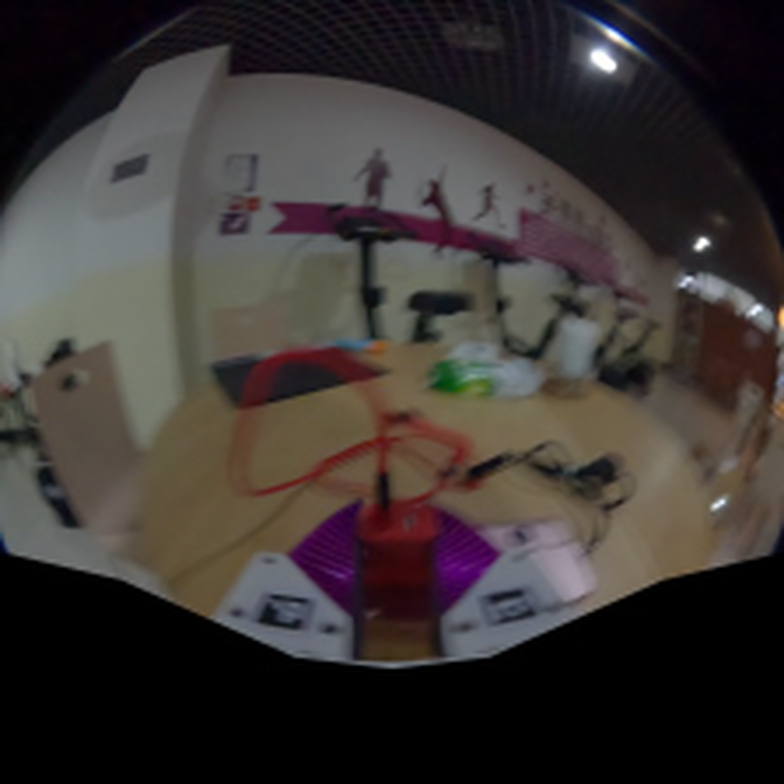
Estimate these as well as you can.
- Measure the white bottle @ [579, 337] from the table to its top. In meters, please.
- Its top is 0.154 meters up.
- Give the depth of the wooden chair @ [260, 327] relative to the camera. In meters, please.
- Around 1.259 meters.
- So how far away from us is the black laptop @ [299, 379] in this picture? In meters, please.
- It's about 0.542 meters away.
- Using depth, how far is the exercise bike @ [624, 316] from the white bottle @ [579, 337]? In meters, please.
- My estimate is 2.703 meters.
